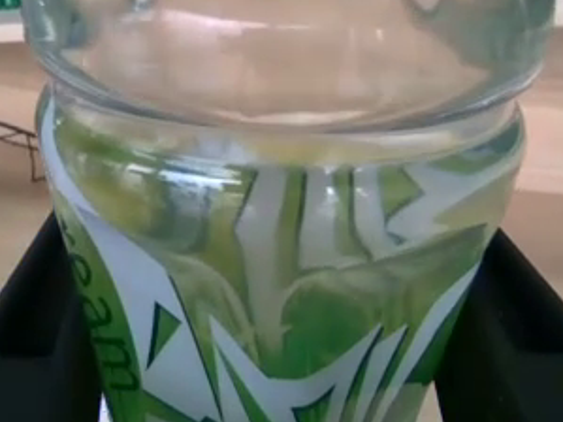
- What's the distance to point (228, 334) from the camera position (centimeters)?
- about 7.7 centimeters
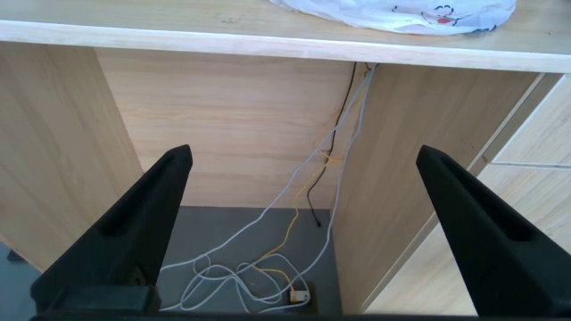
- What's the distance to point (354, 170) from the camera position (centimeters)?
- about 91.3 centimeters
